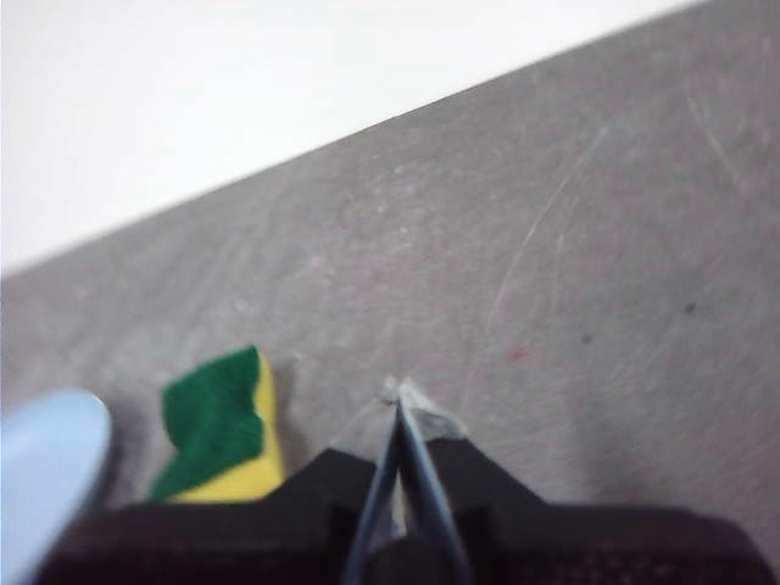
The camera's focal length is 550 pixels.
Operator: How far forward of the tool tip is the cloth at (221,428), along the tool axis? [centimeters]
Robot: 14.1 cm or so.
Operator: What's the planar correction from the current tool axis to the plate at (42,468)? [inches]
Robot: You'd move 9.9 in left and 7.3 in down.
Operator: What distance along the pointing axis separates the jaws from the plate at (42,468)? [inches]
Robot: Approx. 8.0 in.
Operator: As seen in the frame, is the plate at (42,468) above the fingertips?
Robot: No.
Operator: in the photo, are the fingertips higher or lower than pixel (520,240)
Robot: In the photo, the fingertips appear lower than pixel (520,240).
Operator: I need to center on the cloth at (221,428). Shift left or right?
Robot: Left, I think.
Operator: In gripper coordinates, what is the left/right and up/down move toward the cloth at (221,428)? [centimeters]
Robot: The gripper should go 9.8 cm left and 10.9 cm down.
